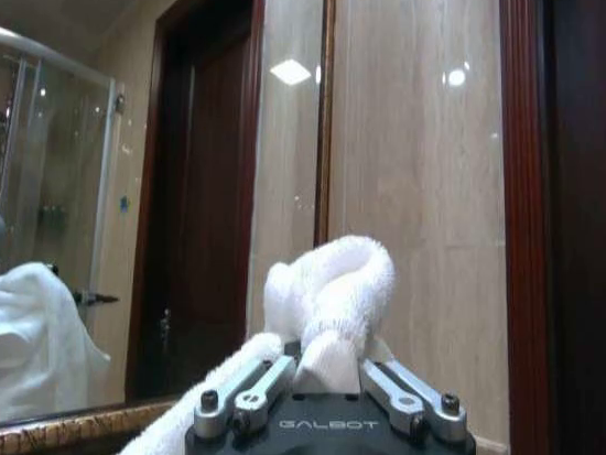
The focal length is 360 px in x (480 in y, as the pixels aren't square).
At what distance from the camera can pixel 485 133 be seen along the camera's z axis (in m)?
0.772

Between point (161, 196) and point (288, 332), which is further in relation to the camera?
point (161, 196)

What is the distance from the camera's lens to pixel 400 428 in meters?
0.119

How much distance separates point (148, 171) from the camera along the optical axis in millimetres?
1679

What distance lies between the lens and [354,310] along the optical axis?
0.188 meters

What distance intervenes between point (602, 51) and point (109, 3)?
7.713ft

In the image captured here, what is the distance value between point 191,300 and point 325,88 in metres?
0.939

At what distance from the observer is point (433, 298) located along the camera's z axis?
0.788 m

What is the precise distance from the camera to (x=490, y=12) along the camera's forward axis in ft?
2.617

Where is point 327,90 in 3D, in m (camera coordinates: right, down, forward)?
(0.060, -0.251, 0.886)

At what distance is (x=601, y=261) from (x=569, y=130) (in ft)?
0.681

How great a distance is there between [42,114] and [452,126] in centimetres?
176.9

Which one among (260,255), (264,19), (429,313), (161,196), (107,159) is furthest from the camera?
(107,159)

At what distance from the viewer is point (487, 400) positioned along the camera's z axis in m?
0.691

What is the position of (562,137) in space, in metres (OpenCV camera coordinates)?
(0.538, -0.141, 0.750)

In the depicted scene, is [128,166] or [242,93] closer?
[242,93]

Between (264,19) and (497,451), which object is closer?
(497,451)

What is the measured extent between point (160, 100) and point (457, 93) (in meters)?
1.396

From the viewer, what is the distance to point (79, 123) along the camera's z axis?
206.3 centimetres

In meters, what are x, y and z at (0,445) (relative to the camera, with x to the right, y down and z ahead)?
(-0.333, 0.180, 0.385)

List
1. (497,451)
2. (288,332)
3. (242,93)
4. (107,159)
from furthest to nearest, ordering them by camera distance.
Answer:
(107,159) > (242,93) > (497,451) > (288,332)

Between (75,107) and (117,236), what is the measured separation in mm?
690

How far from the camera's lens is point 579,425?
670mm
